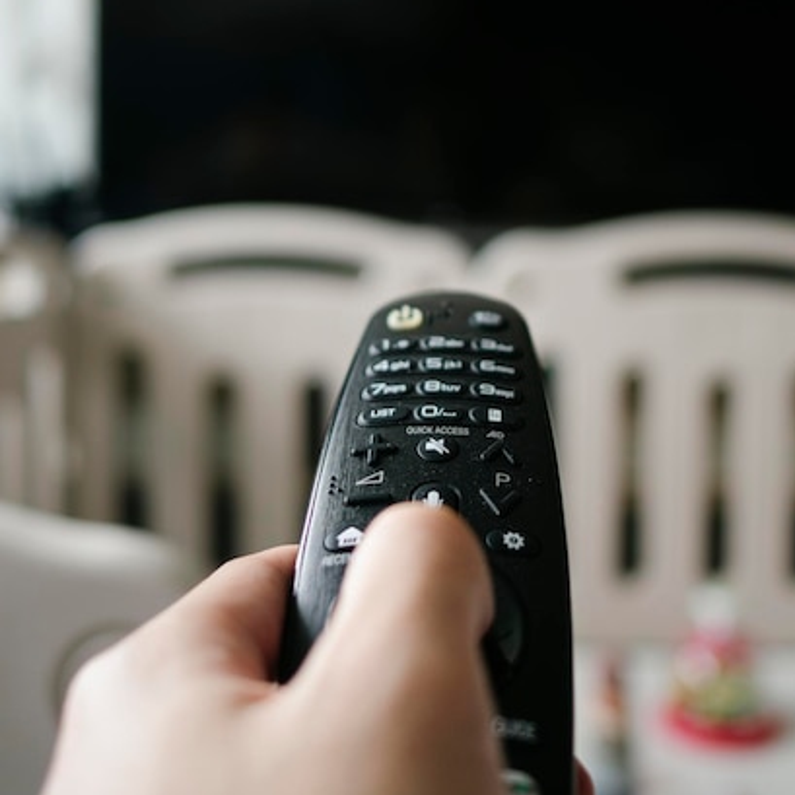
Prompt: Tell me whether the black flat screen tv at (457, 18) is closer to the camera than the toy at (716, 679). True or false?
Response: false

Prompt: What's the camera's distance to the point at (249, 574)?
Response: 0.99 metres

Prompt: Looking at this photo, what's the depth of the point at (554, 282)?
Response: 2.34 metres

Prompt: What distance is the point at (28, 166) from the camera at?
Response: 4.24 metres

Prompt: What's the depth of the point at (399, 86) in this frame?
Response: 4.00 metres

